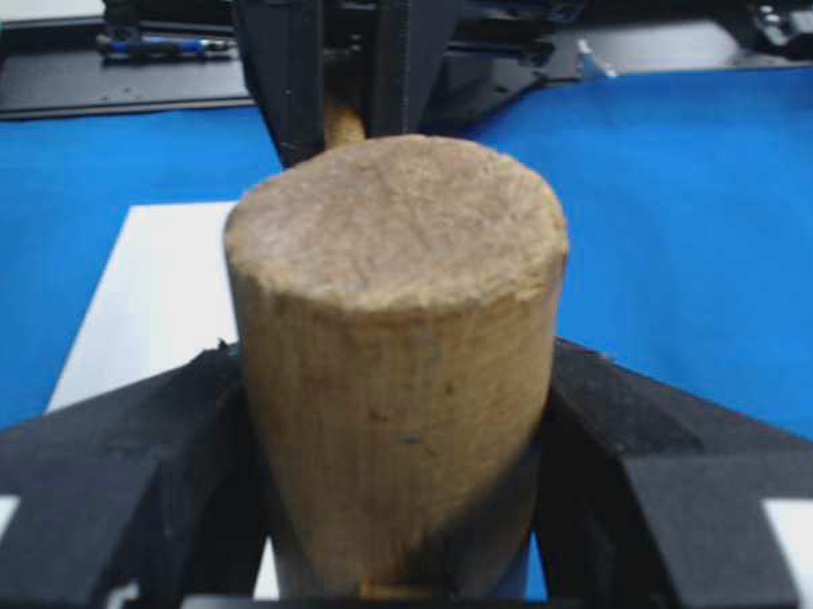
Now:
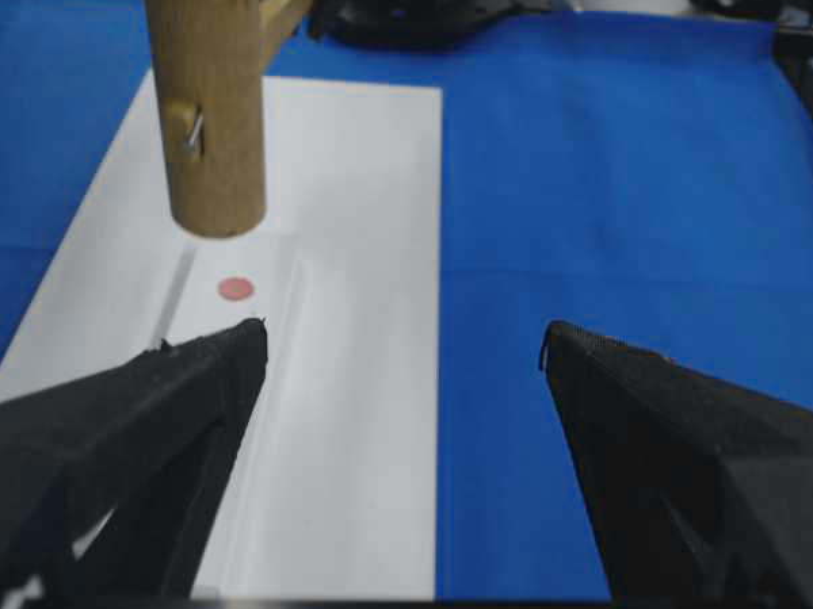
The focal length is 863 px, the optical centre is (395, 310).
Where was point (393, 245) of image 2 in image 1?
hidden
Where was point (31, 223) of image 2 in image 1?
[3, 417]
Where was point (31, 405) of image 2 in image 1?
on the gripper
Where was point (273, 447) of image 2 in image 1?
out of view
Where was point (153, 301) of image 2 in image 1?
hidden
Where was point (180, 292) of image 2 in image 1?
hidden
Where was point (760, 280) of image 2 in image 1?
out of view
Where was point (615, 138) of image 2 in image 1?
[672, 227]
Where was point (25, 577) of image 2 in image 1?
on the gripper
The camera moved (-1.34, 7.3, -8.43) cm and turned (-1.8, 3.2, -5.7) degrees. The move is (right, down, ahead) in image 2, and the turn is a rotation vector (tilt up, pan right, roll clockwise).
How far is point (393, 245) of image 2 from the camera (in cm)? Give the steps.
Same point in image 1: hidden, so can't triangulate
Depth: about 52.9 cm
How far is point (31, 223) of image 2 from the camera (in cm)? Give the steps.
Same point in image 1: (3, 417)
Lens distortion: small
Corrected for the turn = (3, 417) rotated by (1.8, -3.2, 5.7) degrees = (-63, 349)
Disparity in y = 349 - 223 = 126 px
Pixels from centre = 349 - 310 = 39 px
Depth = (focal length * move down - pixels from centre * move ahead) / disparity = (863 * 7.3 - 39 * (-8.43)) / 126 = (6299.9 - (-328.77)) / 126 = 6628.67 / 126 = 52.6 cm
